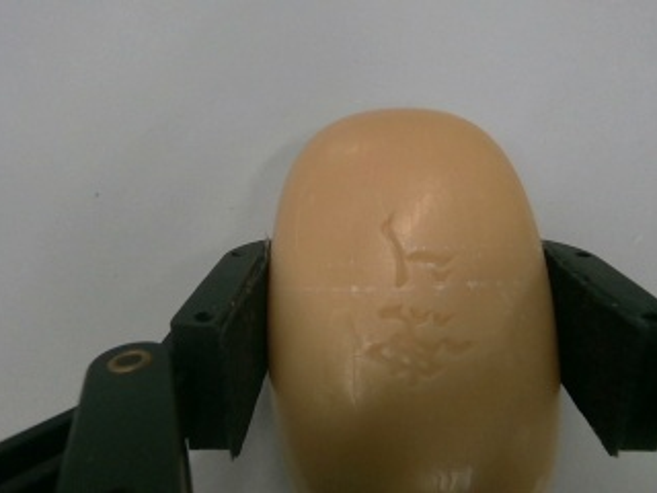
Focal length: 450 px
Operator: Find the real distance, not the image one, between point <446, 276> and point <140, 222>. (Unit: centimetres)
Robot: 8.3 cm
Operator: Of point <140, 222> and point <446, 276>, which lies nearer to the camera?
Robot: Point <446, 276>
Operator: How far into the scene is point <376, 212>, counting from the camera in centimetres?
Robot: 7.7 cm
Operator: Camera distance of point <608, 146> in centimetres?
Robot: 11.7 cm
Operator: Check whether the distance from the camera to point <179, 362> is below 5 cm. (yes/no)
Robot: No
